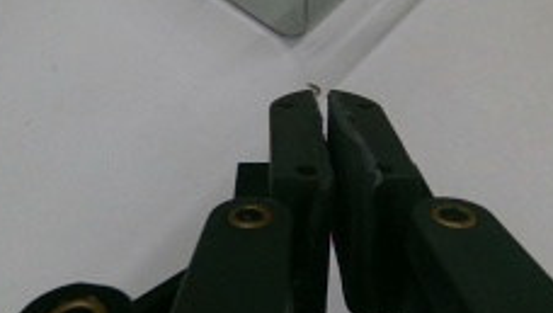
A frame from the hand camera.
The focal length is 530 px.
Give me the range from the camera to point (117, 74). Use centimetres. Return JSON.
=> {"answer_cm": 21}
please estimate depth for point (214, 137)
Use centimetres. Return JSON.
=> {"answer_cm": 20}
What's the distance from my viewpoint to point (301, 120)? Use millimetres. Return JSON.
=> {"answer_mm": 103}
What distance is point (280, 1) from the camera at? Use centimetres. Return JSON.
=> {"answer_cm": 20}
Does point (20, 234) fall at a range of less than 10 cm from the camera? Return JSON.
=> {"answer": false}
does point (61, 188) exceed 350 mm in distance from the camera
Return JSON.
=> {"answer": false}
